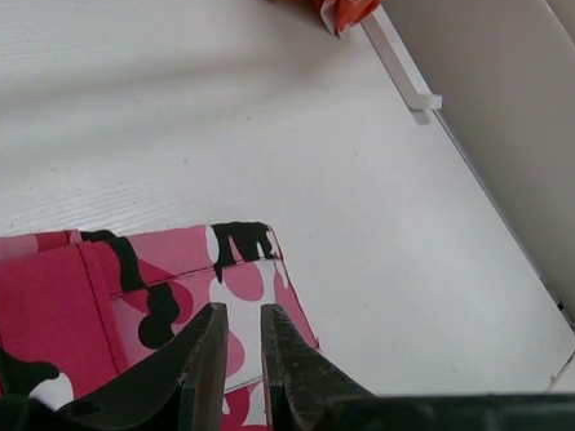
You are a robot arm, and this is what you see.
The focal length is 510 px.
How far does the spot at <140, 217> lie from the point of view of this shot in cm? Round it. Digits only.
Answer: 35
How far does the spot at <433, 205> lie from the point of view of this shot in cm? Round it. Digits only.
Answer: 56
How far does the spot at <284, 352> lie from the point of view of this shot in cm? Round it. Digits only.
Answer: 10
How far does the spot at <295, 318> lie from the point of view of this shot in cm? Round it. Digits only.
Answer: 35
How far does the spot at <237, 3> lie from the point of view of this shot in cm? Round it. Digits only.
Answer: 52
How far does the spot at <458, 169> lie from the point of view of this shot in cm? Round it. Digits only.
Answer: 62
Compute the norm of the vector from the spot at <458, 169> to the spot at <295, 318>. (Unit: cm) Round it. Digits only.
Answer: 36
